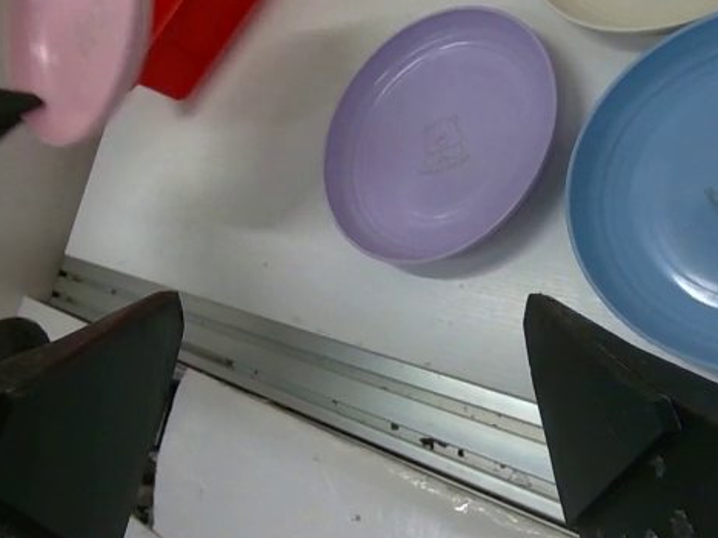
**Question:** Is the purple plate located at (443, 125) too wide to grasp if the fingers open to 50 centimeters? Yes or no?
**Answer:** no

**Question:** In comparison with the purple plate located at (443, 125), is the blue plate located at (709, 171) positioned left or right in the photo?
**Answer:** right

